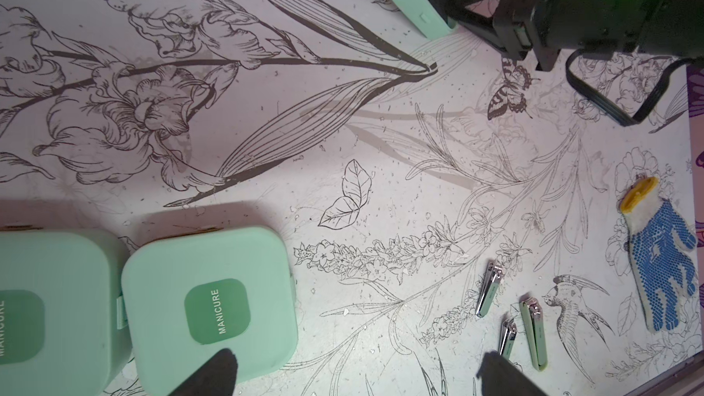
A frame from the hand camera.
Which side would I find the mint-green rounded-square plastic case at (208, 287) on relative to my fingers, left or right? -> left
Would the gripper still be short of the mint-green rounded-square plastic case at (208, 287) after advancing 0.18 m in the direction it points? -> no
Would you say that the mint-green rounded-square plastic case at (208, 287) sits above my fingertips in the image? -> yes
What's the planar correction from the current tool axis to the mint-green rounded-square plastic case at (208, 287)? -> left by 0.108 m; down by 0.037 m
